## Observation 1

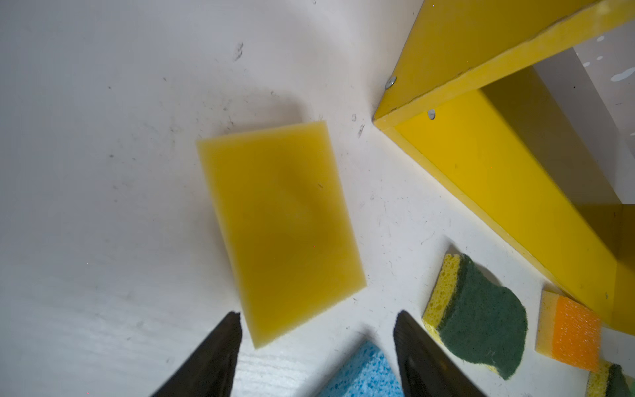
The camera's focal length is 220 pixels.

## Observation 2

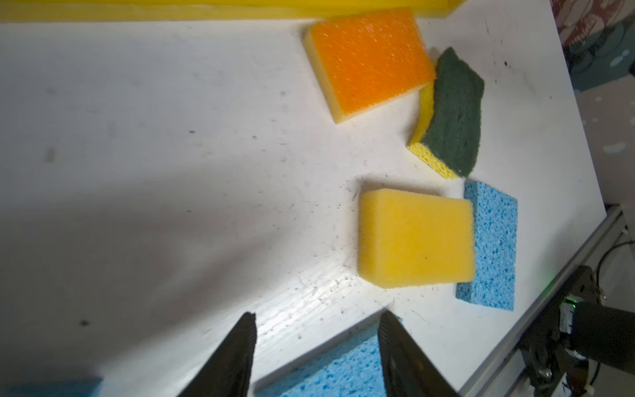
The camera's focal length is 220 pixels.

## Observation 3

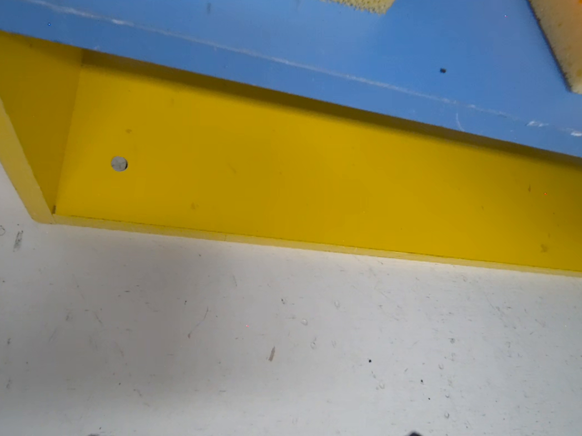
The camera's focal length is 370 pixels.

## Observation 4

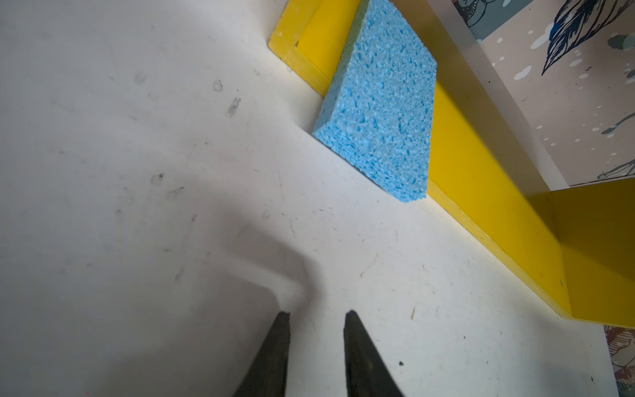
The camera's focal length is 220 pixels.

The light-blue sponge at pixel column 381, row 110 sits 13 cm from the camera.
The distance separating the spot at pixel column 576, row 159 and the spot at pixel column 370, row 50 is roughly 77 cm.
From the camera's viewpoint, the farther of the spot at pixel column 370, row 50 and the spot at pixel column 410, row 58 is the spot at pixel column 410, row 58.
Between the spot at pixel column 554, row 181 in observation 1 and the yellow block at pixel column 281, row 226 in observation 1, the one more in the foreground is the yellow block at pixel column 281, row 226 in observation 1.
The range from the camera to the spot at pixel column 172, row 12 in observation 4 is 10 cm.
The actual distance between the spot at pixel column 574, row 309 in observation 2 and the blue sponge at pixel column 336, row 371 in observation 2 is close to 34 cm.
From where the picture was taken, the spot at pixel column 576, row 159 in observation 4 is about 57 cm away.
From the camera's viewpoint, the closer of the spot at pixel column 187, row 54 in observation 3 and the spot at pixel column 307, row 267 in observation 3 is the spot at pixel column 187, row 54 in observation 3.
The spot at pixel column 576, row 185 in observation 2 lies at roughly 37 cm from the camera.
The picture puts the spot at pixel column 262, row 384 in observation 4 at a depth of 6 cm.
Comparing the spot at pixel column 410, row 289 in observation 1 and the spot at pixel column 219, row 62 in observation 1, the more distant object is the spot at pixel column 410, row 289 in observation 1.
